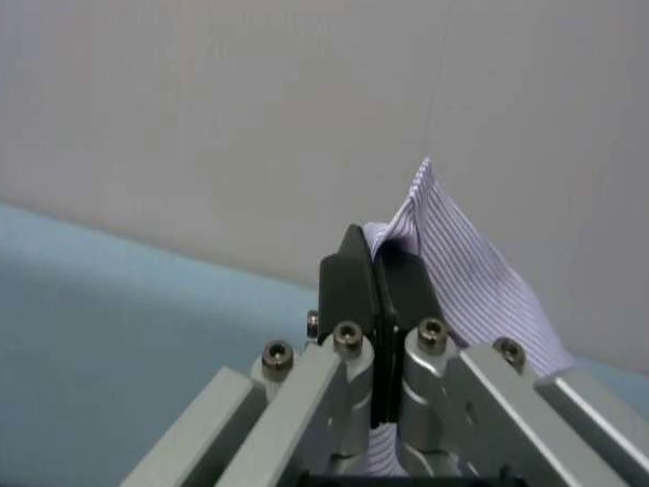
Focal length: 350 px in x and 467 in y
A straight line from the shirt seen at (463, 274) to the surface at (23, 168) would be 0.79 meters long.
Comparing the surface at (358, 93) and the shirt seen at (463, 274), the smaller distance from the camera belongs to the shirt seen at (463, 274).
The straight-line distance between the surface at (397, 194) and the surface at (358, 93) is 0.14 meters.
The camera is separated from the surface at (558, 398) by 0.07 meters.
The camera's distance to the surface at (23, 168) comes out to 0.65 meters.
